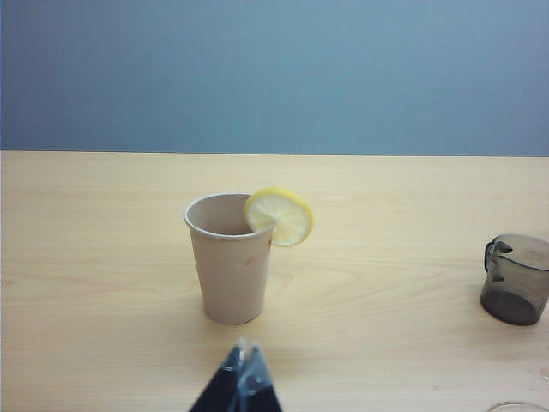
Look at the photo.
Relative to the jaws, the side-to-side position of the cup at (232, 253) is 0.029 m left.
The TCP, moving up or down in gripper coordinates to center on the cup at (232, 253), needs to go 0.090 m down.
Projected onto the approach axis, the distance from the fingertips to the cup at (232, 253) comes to 0.170 m.
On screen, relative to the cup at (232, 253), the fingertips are lower.
